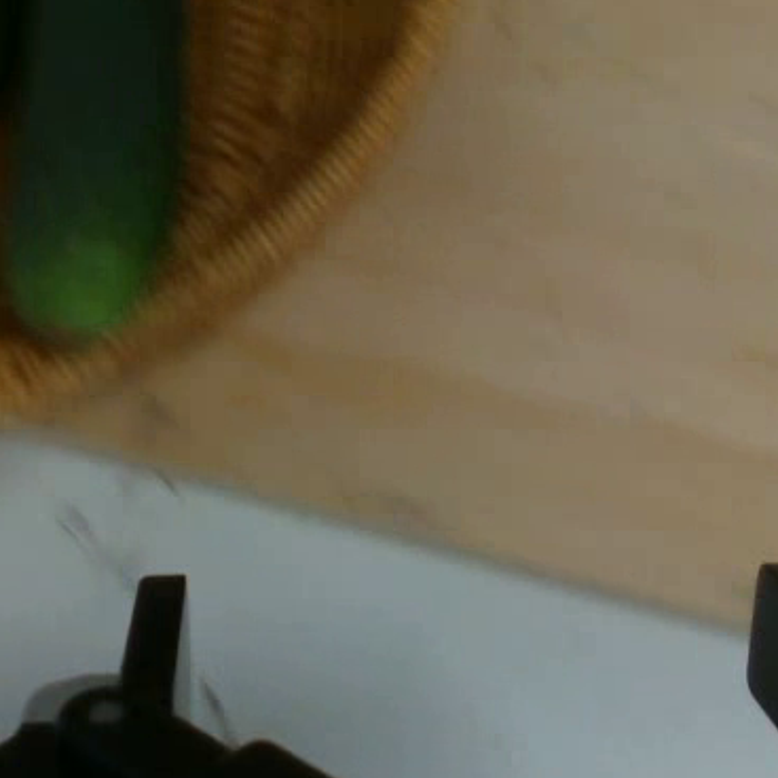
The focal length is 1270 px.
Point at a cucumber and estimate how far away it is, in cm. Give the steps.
Location: (100, 98)
Edge pixels: (16, 139), (180, 154)
Size in pixels = √((180 − 16)² + (154 − 139)²) = 165 px
Physical size ≈ 3.9 cm
Depth = focal length × physical size / size in pixels = 1270 × 3.9 / 165 = 30.0 cm
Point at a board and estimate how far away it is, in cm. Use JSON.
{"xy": [607, 345], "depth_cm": 35.0}
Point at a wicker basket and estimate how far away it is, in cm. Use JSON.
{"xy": [316, 49], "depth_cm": 37.7}
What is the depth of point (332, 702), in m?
0.340
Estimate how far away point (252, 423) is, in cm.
35.6
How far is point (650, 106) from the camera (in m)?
0.368
